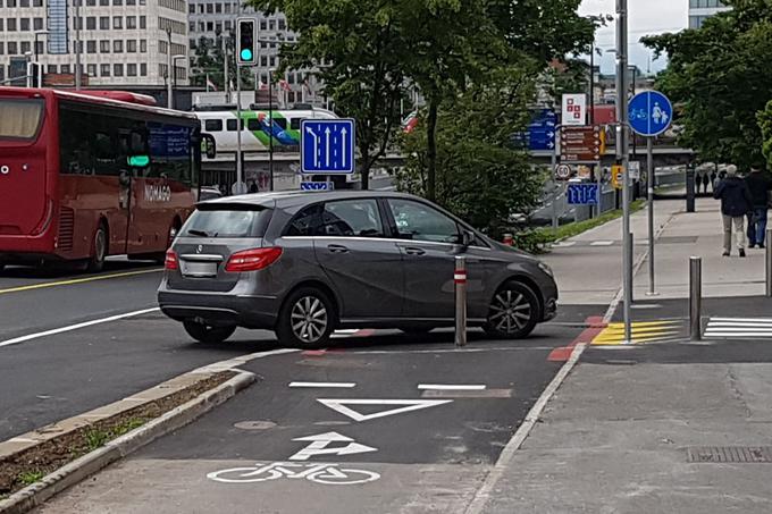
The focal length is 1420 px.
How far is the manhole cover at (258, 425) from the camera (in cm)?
1040.6
